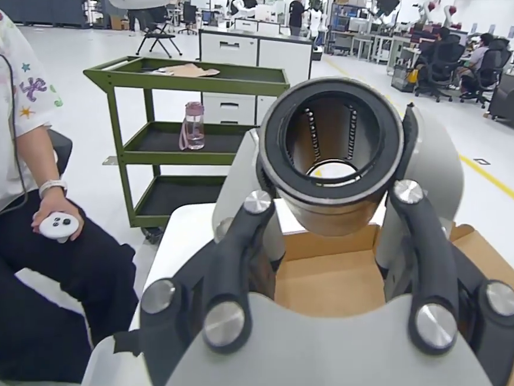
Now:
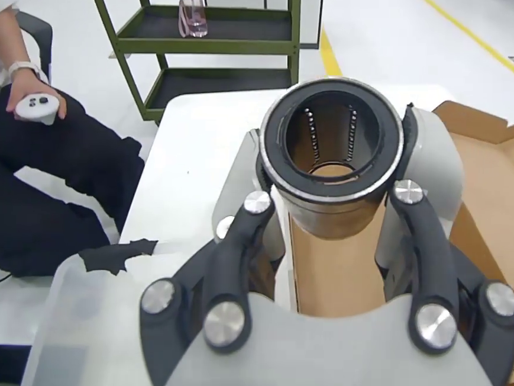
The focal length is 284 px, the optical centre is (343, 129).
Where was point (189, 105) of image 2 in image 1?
[191, 215]
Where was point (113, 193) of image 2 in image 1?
[106, 297]
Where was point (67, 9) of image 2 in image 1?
[67, 117]
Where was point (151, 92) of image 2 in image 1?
[141, 199]
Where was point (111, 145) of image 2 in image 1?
[110, 252]
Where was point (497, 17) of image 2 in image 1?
[460, 123]
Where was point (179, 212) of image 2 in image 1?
hidden
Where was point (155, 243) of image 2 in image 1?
hidden
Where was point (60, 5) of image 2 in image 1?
[60, 114]
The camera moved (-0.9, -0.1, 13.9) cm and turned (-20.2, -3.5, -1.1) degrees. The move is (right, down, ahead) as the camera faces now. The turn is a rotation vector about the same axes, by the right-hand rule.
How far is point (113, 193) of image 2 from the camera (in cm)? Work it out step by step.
Same point in image 1: (106, 297)
Lens distortion: too large to triangulate
Estimated depth ≈ 63.1 cm
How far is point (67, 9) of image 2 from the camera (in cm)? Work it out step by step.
Same point in image 1: (67, 117)
Lens distortion: too large to triangulate
Estimated depth ≈ 209.6 cm
